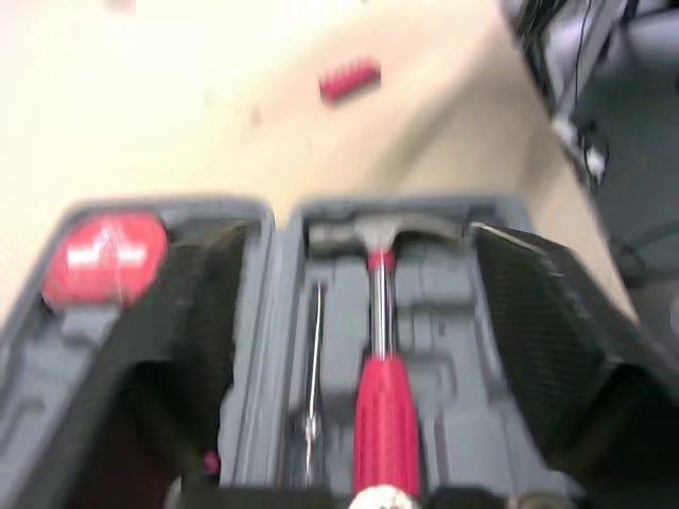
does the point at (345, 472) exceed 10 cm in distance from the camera Yep
